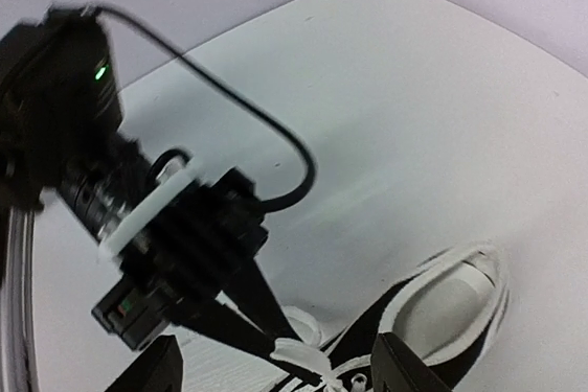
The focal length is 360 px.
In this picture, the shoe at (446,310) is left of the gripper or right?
right
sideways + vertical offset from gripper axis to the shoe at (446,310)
right 10.6 cm, down 7.8 cm
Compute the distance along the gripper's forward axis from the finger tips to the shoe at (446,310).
7.6 cm
